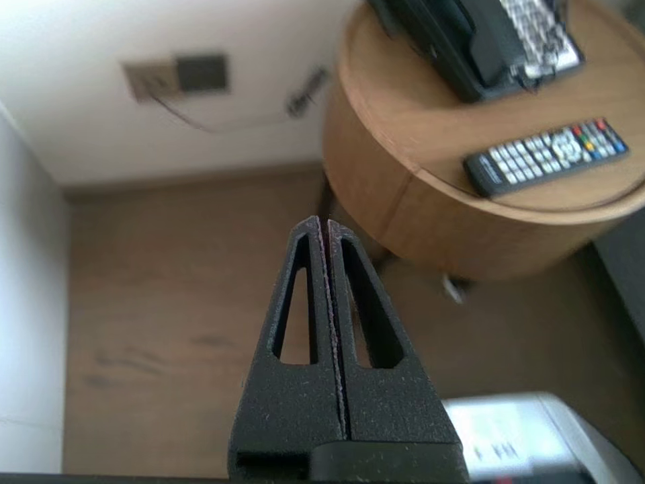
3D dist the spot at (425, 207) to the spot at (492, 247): 8.8cm
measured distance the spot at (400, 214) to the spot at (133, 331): 66.1cm
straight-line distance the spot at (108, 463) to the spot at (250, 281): 44.8cm
